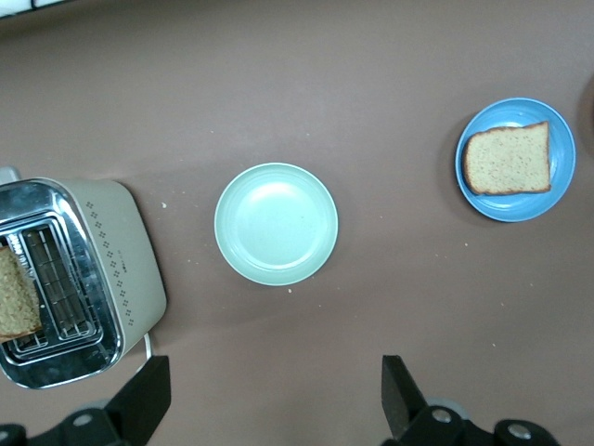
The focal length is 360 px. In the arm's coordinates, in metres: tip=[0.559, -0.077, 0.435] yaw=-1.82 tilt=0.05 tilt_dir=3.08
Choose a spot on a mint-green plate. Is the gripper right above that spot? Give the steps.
Mint-green plate: pixel (276, 223)
Where the gripper would land: (291, 228)
Error right in the picture ≈ -0.025 m
Error up in the picture ≈ 0.008 m
Picture right, in the arm's axes = (cos(yaw), sin(yaw)) = (cos(-1.82), sin(-1.82)) = (-0.247, -0.969)
Picture up, in the arm's axes = (-sin(yaw), cos(yaw)) = (0.969, -0.247)
Move = error right * picture right + error up * picture up = -0.025 * (-0.247, -0.969) + 0.008 * (0.969, -0.247) = (0.014, 0.022) m
Goal = tip + move = (0.559, -0.077) + (0.014, 0.022) = (0.573, -0.055) m
Length of the move = sqrt(0.014^2 + 0.022^2) = 0.026 m
Lined up (within 0.02 m)? 0.026 >= 0.02, so no
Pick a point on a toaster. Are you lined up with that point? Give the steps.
Toaster: pixel (130, 269)
Where the gripper would land: (291, 228)
Error right in the picture ≈ -0.223 m
Error up in the picture ≈ -0.040 m
Picture right, in the arm's axes = (cos(yaw), sin(yaw)) = (cos(-1.82), sin(-1.82)) = (-0.247, -0.969)
Picture up, in the arm's axes = (-sin(yaw), cos(yaw)) = (0.969, -0.247)
Move = error right * picture right + error up * picture up = -0.223 * (-0.247, -0.969) + (-0.040) * (0.969, -0.247) = (0.016, 0.226) m
Goal = tip + move = (0.559, -0.077) + (0.016, 0.226) = (0.575, 0.149) m
Length of the move = sqrt(0.016^2 + 0.226^2) = 0.227 m
Lined up (within 0.02 m)? 0.227 >= 0.02, so no
